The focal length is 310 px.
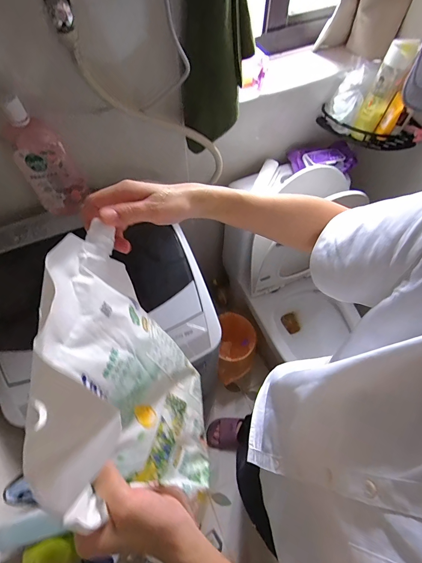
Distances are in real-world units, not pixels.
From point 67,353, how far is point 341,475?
263mm

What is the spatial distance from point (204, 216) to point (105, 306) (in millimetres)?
162

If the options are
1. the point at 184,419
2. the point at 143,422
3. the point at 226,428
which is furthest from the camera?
the point at 226,428

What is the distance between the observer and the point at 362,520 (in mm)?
237

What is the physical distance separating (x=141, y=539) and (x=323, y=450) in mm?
191

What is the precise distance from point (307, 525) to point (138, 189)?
411 mm

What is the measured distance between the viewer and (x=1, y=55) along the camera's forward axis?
980 millimetres

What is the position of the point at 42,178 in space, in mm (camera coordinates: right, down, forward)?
(-351, -211, 654)

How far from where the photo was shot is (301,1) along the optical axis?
0.941 m

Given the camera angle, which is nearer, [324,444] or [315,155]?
[324,444]

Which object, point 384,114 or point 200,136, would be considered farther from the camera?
point 384,114

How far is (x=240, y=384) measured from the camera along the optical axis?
1356 millimetres

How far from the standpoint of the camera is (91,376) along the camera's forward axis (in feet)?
0.780

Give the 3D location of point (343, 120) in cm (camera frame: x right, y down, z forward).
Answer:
(34.6, -41.7, 82.9)

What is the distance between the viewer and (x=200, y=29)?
58.3 cm

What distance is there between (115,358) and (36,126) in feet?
1.795

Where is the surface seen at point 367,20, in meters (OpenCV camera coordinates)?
(0.394, -0.653, 0.813)

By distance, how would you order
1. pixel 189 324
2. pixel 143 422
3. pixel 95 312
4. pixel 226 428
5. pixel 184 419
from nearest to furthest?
pixel 95 312 → pixel 143 422 → pixel 184 419 → pixel 189 324 → pixel 226 428

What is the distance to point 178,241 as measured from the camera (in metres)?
0.712

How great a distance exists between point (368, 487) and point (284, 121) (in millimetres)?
930

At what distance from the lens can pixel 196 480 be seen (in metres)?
0.319

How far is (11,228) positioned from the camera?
2.365 ft

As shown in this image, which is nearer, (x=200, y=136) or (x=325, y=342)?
(x=200, y=136)
